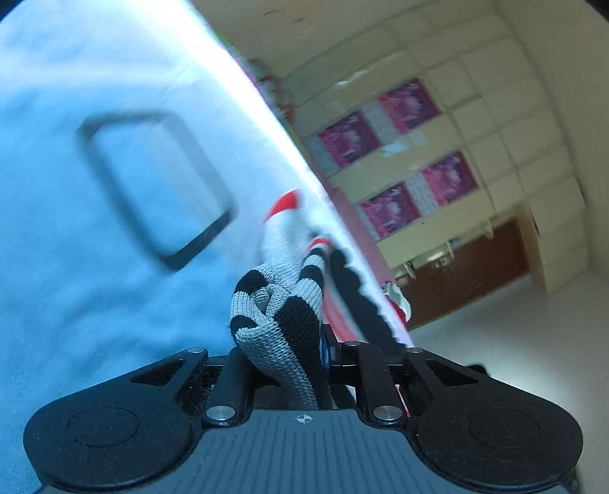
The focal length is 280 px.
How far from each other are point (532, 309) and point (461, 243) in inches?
49.45

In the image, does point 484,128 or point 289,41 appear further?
point 484,128

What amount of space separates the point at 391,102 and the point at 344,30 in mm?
760

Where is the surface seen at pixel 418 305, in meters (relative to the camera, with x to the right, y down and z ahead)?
(1.472, 0.557, 3.563)

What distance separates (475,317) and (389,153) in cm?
241.8

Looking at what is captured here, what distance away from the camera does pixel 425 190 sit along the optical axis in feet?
7.93

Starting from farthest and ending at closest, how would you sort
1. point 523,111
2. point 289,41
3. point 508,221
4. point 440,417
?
1. point 508,221
2. point 523,111
3. point 289,41
4. point 440,417

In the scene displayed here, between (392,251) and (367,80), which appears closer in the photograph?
(367,80)

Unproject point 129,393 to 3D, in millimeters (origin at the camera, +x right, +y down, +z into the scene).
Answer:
(-48, 35, 61)

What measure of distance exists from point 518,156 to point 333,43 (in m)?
1.99

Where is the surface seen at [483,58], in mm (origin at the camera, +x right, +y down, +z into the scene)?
(1597, -1847, 1691)

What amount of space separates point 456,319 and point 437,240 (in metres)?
1.50

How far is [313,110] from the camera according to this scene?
7.467 feet

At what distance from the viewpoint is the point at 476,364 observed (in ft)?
8.66

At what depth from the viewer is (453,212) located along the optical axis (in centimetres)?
245.3

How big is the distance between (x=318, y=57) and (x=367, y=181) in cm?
124.8

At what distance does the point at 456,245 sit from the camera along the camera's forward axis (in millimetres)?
3014

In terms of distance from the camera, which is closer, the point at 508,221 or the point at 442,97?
the point at 442,97

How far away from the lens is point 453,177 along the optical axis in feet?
7.55

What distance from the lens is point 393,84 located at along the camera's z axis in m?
2.04

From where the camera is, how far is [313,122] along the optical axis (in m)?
2.33

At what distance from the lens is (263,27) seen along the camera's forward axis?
1.12m

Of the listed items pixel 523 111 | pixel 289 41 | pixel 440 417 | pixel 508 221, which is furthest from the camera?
pixel 508 221
